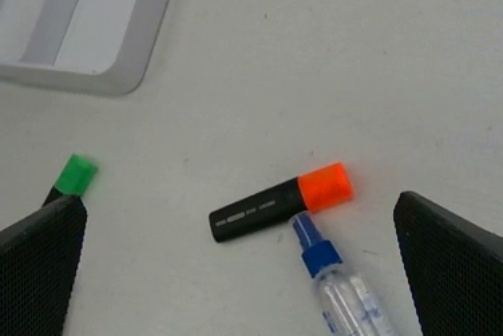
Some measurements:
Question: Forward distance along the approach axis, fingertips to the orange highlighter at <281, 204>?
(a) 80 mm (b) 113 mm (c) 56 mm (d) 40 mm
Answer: b

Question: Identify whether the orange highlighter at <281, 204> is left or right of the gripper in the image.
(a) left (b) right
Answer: b

